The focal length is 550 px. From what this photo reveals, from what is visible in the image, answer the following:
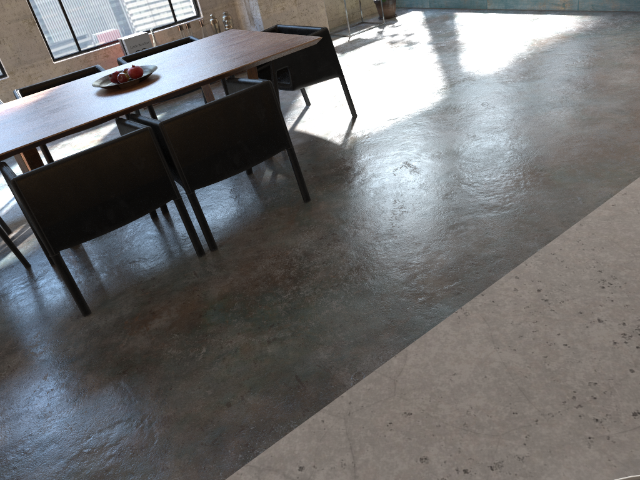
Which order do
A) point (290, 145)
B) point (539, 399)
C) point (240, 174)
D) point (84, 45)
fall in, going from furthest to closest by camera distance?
point (84, 45) > point (240, 174) > point (290, 145) > point (539, 399)

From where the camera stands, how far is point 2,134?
3.16m

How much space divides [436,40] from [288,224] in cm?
380

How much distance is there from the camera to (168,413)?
2116mm

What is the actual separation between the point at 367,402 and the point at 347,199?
8.53 feet

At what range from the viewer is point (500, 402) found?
71 centimetres

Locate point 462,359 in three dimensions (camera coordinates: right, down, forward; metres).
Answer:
(0.20, 0.17, 0.78)

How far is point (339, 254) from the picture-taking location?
2.82 m

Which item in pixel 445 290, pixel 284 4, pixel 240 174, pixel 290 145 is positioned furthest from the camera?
pixel 284 4

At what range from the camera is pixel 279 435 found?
75.9 inches

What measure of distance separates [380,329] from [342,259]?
574 mm

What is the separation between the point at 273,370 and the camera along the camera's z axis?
2.20m

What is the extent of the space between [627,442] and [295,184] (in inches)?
122

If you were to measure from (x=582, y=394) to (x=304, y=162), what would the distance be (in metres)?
3.32

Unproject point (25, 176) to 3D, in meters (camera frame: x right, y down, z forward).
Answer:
(-1.35, -0.29, 2.54)

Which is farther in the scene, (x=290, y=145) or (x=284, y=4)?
(x=284, y=4)

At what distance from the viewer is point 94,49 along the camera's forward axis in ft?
19.8

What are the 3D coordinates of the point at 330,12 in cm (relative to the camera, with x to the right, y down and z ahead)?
(15, -311, 759)

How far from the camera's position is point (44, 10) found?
5676mm

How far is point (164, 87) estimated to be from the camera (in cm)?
335

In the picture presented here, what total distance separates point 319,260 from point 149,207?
0.92 m

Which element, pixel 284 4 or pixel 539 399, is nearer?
pixel 539 399
